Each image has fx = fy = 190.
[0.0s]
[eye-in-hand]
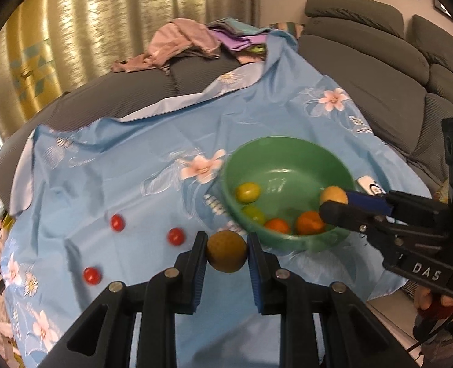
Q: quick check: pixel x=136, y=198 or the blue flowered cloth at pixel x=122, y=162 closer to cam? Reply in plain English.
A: In the comparison between pixel x=136, y=198 and the blue flowered cloth at pixel x=122, y=162, the closer to the camera is pixel x=136, y=198.
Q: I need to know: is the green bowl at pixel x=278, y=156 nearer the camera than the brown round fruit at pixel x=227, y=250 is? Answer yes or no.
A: no
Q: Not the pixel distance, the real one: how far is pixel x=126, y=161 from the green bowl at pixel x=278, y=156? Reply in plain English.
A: The real-world distance between pixel x=126, y=161 and the green bowl at pixel x=278, y=156 is approximately 360 mm.
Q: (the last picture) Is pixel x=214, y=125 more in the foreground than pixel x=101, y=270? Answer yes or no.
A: no
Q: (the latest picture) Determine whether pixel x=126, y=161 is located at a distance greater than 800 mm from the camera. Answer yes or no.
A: no
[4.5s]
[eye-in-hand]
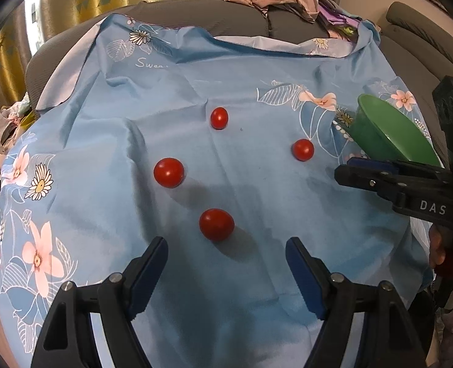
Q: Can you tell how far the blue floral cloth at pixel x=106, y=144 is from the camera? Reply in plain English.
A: The scene depth at the blue floral cloth at pixel x=106, y=144 is 194 mm.
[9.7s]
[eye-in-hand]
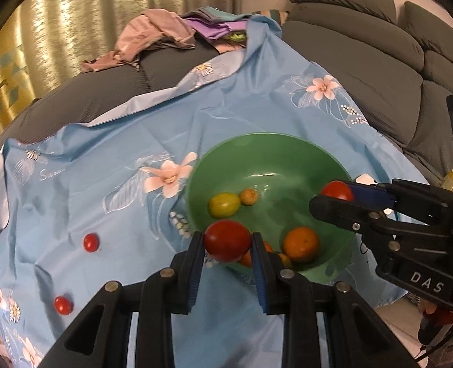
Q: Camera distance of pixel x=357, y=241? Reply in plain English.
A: From where the picture was taken, pixel x=357, y=241 is about 211 mm away.
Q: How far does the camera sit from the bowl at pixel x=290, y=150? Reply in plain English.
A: The z-distance from the camera to the bowl at pixel x=290, y=150 is 273 mm.
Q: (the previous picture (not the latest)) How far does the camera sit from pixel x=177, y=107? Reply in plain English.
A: The distance from the camera to pixel x=177, y=107 is 229 mm.
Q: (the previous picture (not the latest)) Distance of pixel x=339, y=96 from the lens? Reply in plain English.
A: In camera coordinates, pixel x=339, y=96 has a depth of 371 mm.
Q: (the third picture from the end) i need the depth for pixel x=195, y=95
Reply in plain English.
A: The distance from the camera to pixel x=195, y=95 is 544 mm.
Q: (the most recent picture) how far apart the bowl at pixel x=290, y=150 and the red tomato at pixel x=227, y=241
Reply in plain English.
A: The estimated distance from the red tomato at pixel x=227, y=241 to the bowl at pixel x=290, y=150 is 212 mm.
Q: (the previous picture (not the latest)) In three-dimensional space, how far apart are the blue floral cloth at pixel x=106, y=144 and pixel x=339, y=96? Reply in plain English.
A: In the real scene, the blue floral cloth at pixel x=106, y=144 and pixel x=339, y=96 are separated by 495 mm, point to point.
